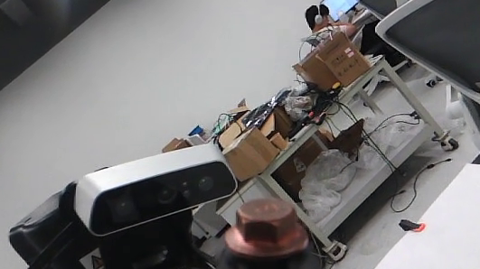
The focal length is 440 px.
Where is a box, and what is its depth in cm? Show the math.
Location: (251, 153)
Opposite edges: (234, 141), (263, 169)
Apparent size = √((263 - 234)² + (169 - 141)²) = 40 px
Physical size ≈ 21.2 cm
Distance = focal length × physical size / apparent size = 440 × 21.2 / 40 = 233.2 cm
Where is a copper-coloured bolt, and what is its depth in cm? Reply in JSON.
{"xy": [267, 231], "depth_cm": 9.8}
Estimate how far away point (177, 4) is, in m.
3.753
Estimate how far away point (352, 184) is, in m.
2.541
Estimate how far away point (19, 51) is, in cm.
347.0
